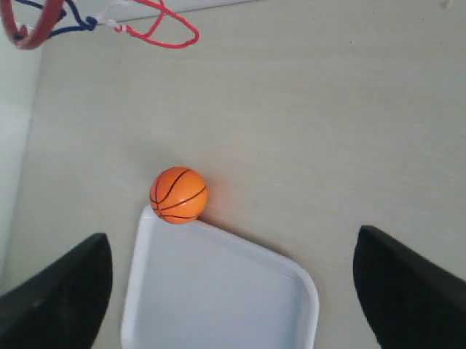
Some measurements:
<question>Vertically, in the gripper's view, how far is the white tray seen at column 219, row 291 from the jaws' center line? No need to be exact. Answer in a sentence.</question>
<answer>Offset is 171 mm down.</answer>
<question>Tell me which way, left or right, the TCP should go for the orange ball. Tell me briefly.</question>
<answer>Hmm, left.</answer>
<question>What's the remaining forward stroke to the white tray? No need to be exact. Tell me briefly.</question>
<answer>Close to 181 mm.</answer>
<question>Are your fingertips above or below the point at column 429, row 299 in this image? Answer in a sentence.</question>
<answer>In the image, the fingertips are above the point at column 429, row 299.</answer>
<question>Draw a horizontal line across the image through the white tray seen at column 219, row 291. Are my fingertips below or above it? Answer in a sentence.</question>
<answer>In the image, the fingertips are above the white tray seen at column 219, row 291.</answer>
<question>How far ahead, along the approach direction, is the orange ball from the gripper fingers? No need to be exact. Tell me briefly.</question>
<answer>Around 193 mm to go.</answer>
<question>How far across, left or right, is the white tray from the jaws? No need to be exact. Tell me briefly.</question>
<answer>10 mm to the left or so.</answer>
